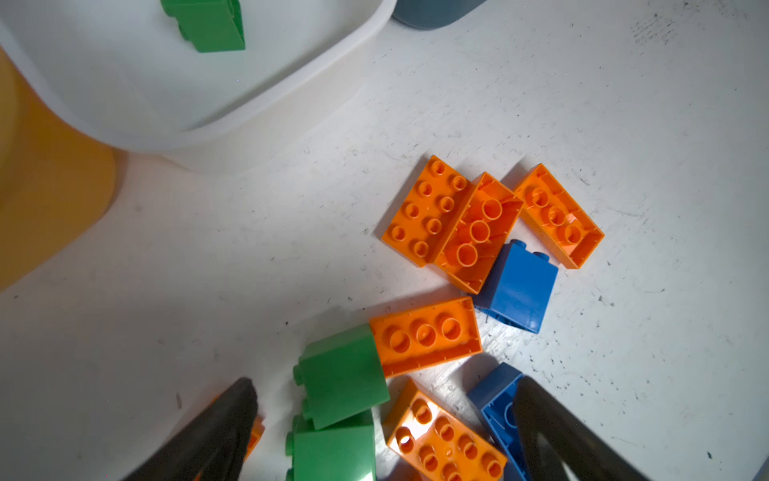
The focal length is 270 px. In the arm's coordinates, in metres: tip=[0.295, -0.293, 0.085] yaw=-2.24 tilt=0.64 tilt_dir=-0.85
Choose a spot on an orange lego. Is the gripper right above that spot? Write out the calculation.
Orange lego: at (445, 437)
Going straight down, the gripper lands at: (369, 357)
Offset right in the picture: about 0.042 m
Offset up in the picture: about -0.042 m
Picture right, in the arm's axes = (cos(yaw), sin(yaw)) = (cos(-2.24), sin(-2.24)) = (-0.620, -0.784)
Picture up, in the arm's axes = (-sin(yaw), cos(yaw)) = (0.784, -0.620)
Move = offset right * picture right + offset up * picture up = 0.042 * (-0.620, -0.784) + (-0.042) * (0.784, -0.620) = (-0.059, -0.007) m
Goal = tip + move = (0.295, -0.293) + (-0.059, -0.007) = (0.236, -0.300) m
Distance to move = sqrt((-0.059)^2 + (-0.007)^2) = 0.059 m
Lined up (within 0.02 m)? 0.059 >= 0.02, so no
